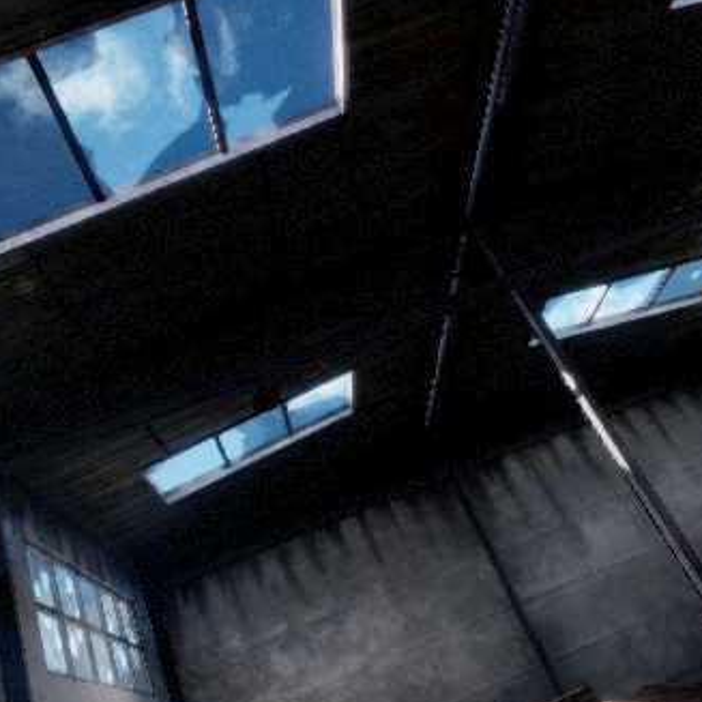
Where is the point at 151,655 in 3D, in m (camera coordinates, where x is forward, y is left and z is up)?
(14.37, 4.36, -6.65)

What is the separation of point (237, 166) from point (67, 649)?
299 inches

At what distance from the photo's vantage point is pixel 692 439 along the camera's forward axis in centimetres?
1775

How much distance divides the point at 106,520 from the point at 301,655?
552cm

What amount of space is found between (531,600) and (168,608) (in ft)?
27.8

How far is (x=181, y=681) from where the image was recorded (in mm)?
14911

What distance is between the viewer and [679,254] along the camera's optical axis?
14.1 m

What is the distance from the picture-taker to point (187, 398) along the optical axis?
30.9ft

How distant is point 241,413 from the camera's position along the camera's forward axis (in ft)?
40.9

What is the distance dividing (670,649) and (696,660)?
0.55 metres

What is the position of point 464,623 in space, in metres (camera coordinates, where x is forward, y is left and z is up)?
(15.51, -2.58, -6.28)

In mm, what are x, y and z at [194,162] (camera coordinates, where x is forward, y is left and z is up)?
(7635, 1744, 2058)

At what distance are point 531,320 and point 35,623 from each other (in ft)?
26.7

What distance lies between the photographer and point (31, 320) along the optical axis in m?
8.06

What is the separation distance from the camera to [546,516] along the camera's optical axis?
660 inches

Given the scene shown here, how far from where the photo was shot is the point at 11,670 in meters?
7.64

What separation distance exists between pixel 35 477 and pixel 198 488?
389 cm

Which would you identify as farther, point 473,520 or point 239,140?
point 473,520

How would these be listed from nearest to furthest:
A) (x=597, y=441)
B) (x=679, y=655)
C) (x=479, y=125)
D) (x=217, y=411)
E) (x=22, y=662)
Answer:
(x=22, y=662)
(x=479, y=125)
(x=217, y=411)
(x=679, y=655)
(x=597, y=441)

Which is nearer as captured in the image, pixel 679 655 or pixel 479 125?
pixel 479 125

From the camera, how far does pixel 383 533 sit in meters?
16.6

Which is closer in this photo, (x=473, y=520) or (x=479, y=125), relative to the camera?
(x=479, y=125)

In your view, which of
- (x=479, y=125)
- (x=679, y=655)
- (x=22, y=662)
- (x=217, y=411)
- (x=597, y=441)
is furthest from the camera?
(x=597, y=441)
